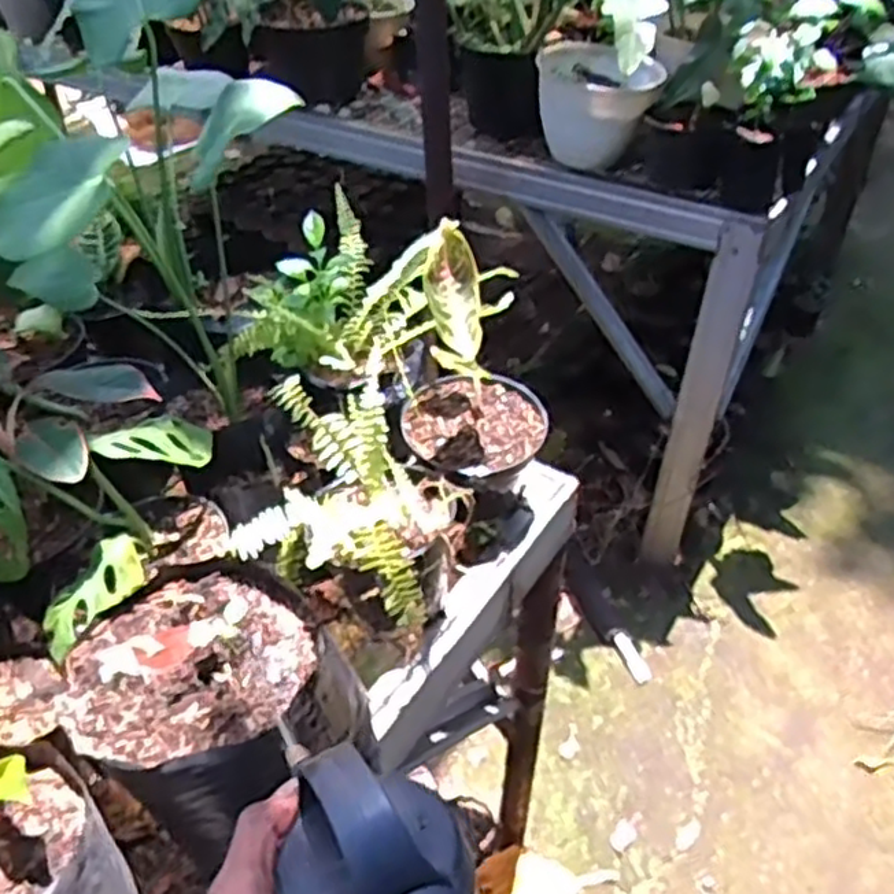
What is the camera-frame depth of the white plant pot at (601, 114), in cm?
135.7
